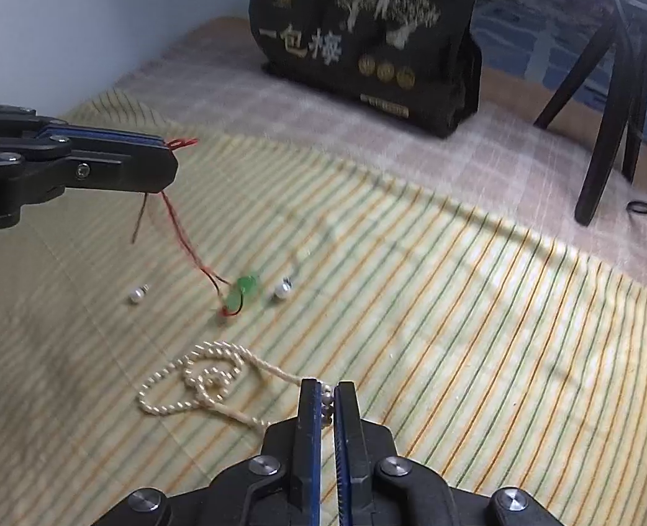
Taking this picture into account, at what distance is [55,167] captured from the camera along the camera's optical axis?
9.2cm

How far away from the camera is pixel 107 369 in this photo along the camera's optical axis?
0.182 metres

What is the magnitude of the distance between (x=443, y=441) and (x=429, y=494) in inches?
3.88

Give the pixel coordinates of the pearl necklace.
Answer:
(205, 380)

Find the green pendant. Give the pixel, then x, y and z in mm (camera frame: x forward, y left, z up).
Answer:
(242,291), at (209, 45, -16)

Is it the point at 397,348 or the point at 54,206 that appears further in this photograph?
the point at 54,206

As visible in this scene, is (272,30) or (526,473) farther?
(272,30)

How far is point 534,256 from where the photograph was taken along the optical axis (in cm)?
21.1

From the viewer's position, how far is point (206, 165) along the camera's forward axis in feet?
0.920

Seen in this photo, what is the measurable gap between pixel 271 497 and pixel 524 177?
0.929ft

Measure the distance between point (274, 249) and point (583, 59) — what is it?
0.967ft

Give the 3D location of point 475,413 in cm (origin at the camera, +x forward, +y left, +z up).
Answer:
(16.0, -7.2, -7.0)

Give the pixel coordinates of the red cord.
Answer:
(179, 233)

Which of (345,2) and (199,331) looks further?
(345,2)

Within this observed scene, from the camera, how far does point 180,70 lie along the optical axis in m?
0.417

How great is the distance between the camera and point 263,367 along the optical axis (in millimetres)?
181

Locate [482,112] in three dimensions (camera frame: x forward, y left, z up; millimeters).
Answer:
(326, -152, 147)

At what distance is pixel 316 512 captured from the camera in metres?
0.067

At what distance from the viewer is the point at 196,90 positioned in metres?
0.370

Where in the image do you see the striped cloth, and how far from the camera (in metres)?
[441, 293], 0.201 metres

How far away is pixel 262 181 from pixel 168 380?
0.488 ft
